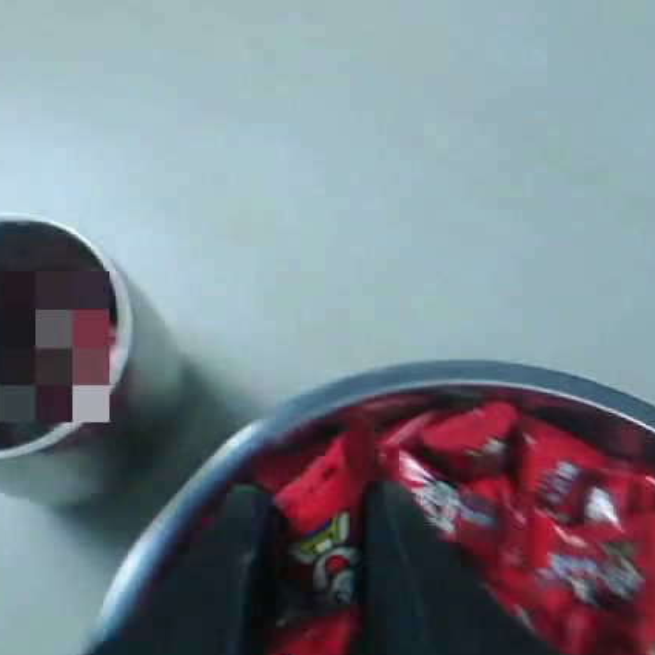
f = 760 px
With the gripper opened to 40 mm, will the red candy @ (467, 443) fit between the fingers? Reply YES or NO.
YES.

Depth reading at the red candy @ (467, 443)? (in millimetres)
About 232 mm.

